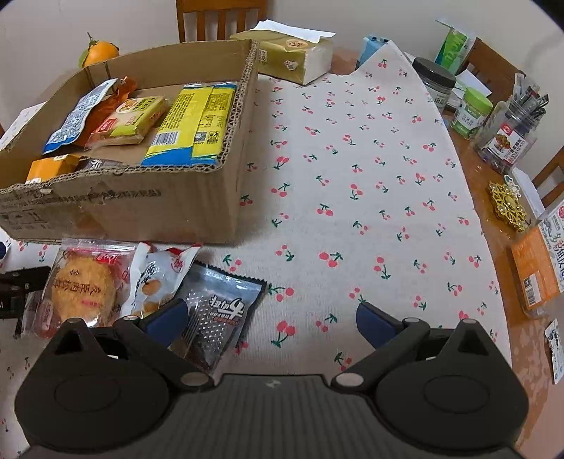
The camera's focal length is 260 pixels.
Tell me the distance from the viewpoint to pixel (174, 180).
about 12.7 cm

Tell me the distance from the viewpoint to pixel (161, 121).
about 24.5 cm

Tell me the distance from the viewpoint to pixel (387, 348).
about 7.0 cm

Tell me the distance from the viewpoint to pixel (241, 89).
about 16.6 cm

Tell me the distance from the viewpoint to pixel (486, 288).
about 18.5 cm

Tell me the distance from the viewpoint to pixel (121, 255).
about 17.1 cm

